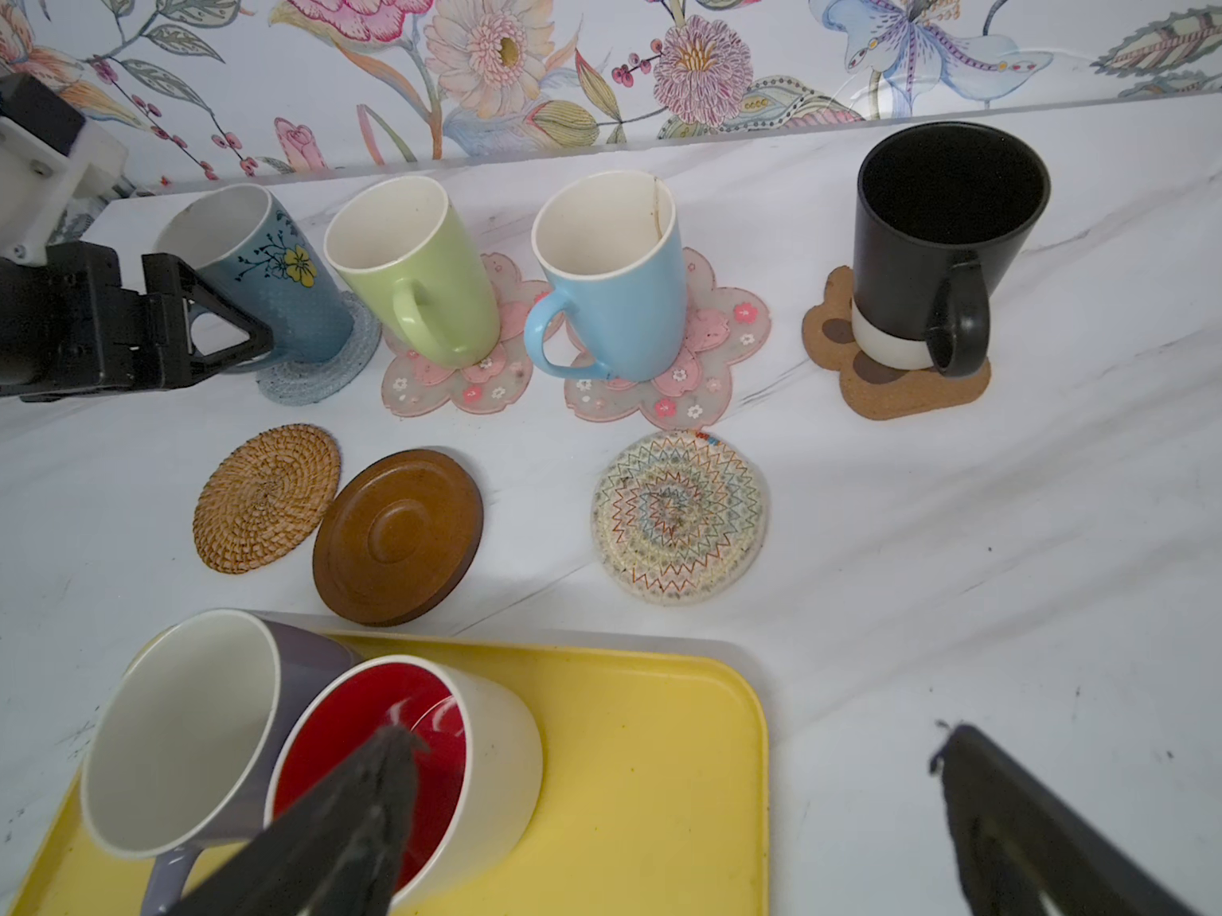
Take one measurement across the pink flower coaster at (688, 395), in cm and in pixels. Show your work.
Physical size ~ 12.5 cm
Edges: (627, 416), (741, 289)
Size in the image = sqrt((741 - 627)**2 + (416 - 289)**2) = 171 px
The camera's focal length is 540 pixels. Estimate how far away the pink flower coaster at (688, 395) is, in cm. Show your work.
Depth = focal length * physical size / size in the image = 540 * 12.5 / 171 = 39.5 cm
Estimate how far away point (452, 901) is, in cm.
25.1
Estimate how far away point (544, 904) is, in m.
0.245
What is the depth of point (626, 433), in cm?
36.0
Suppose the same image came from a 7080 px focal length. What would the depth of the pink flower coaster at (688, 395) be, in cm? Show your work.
Depth = focal length * physical size / size in the image = 7080 * 12.5 / 171 = 517.5 cm
